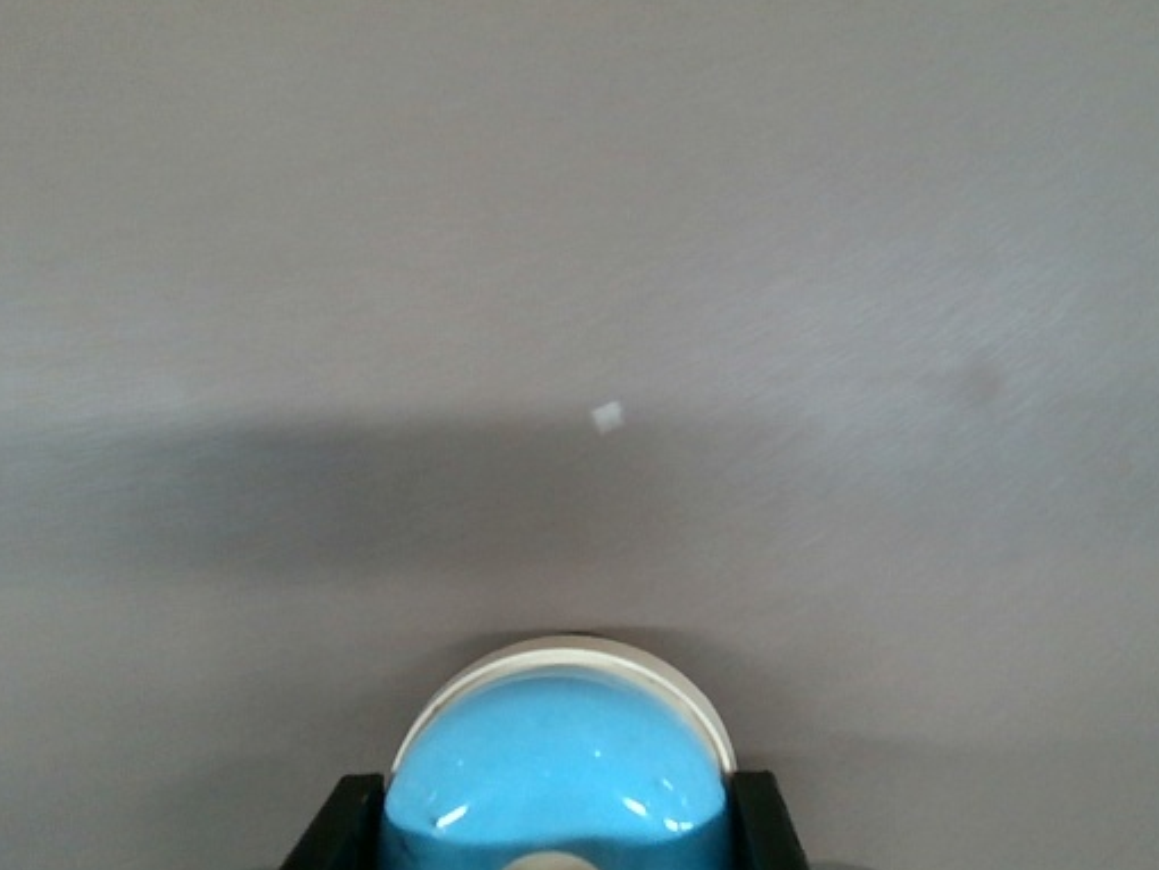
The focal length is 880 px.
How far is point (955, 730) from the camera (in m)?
0.171
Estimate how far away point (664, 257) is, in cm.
16.8
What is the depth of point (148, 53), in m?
0.170
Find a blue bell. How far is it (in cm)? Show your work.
Location: (560, 855)
Opposite edges: (382, 834), (730, 834)
Apparent size = 730 - 382 = 348 px
Physical size ≈ 5.3 cm
Distance from the camera = focal length · physical size / apparent size = 880 · 5.3 / 348 = 13.4 cm
